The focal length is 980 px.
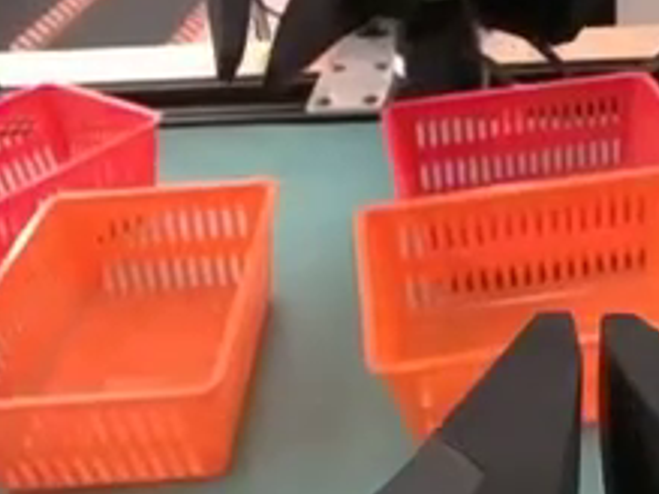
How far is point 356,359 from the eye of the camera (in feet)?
1.450

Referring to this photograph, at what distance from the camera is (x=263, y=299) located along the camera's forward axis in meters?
0.460

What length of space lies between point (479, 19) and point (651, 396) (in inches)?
9.90

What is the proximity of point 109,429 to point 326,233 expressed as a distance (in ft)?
0.601

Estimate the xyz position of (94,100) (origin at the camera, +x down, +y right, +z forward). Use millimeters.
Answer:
(-86, -133, 594)

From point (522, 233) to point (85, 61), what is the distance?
448mm

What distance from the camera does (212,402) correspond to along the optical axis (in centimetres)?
37.0

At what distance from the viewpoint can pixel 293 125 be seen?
25.12 inches

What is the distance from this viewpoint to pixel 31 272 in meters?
0.464

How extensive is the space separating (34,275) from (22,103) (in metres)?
0.188

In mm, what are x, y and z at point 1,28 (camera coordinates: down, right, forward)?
(-687, -1002, 3213)

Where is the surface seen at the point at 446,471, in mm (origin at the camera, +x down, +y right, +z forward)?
(16, 8, 69)

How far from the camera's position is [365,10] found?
283 millimetres

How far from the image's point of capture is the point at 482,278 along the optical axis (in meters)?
0.461

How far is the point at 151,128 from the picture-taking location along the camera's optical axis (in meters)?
0.556

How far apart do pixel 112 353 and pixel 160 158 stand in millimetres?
186

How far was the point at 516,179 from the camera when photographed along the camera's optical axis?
1.785 ft

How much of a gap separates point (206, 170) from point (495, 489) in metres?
0.548
